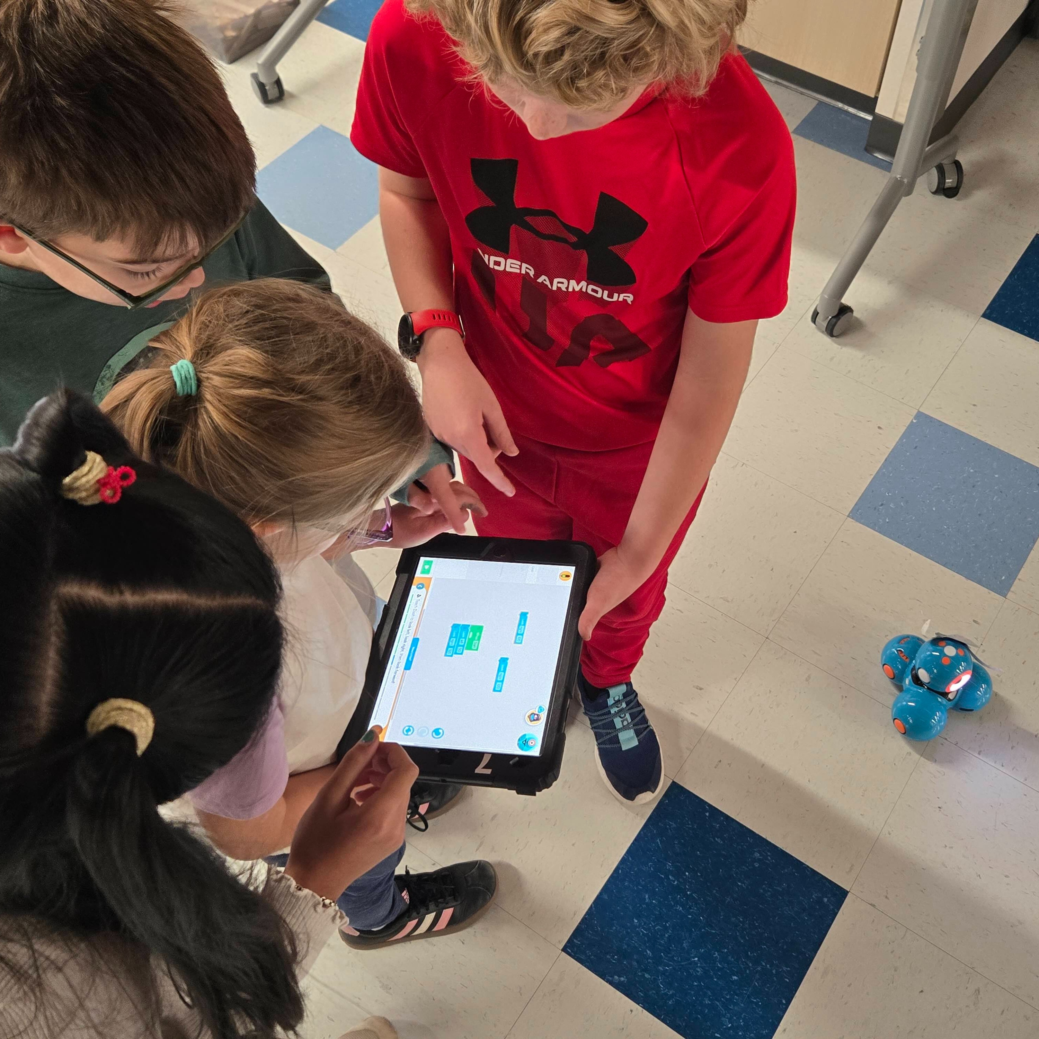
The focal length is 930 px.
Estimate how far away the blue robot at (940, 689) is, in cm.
154.5
